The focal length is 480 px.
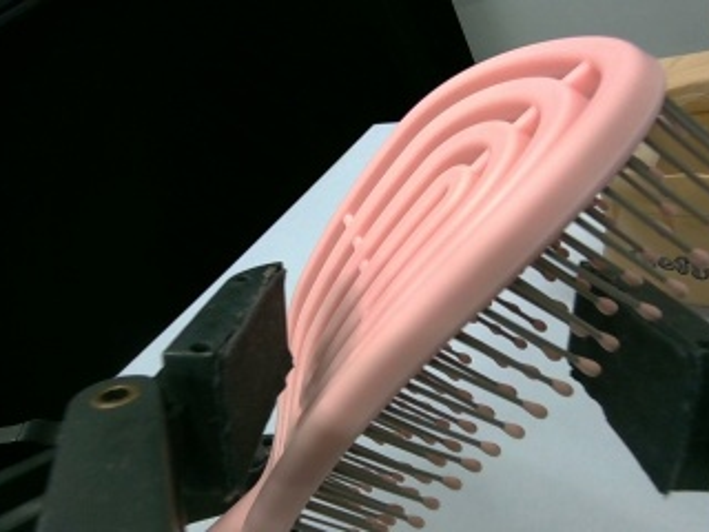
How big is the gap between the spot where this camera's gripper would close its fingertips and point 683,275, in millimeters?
148

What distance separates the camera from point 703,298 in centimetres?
19.6

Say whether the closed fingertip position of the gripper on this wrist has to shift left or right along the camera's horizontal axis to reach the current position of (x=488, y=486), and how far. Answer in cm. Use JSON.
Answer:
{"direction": "right", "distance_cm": 4.2}

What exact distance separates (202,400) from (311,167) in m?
1.507

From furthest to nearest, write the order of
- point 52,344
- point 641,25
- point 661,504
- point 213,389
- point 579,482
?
point 641,25 > point 52,344 > point 579,482 > point 661,504 > point 213,389

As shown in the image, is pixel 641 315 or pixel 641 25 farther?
pixel 641 25

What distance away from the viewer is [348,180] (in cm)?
51.9

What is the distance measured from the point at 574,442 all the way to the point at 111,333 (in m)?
1.195

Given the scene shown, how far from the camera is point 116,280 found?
116.9 centimetres

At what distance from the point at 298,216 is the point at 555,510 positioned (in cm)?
39.7

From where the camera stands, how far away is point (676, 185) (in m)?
0.169

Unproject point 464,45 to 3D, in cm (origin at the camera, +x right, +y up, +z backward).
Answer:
(32.5, 65.2, -139.8)

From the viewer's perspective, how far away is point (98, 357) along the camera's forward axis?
1178 millimetres

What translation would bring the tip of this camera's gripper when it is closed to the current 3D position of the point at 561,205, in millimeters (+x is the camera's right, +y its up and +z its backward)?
(7, 14, 56)

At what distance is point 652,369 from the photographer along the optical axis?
75 millimetres

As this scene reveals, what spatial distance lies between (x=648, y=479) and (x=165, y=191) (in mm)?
1206

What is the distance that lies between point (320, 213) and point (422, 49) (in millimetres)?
1180

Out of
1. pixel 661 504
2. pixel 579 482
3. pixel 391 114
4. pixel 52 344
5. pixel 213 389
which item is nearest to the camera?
pixel 213 389

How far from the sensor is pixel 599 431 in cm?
19.5

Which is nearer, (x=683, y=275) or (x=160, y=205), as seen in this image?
(x=683, y=275)

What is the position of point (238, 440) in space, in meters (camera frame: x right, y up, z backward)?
(-0.017, -0.025, -0.071)

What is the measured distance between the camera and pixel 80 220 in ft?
3.599

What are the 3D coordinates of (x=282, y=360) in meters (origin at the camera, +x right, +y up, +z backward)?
(-0.012, -0.016, -0.085)

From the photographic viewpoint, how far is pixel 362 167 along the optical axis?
20.70 inches

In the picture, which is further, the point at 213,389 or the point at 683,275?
the point at 683,275

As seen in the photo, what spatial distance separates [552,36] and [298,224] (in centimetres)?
125.3

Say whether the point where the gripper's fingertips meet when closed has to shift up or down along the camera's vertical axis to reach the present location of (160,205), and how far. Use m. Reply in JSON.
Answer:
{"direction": "up", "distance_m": 0.155}
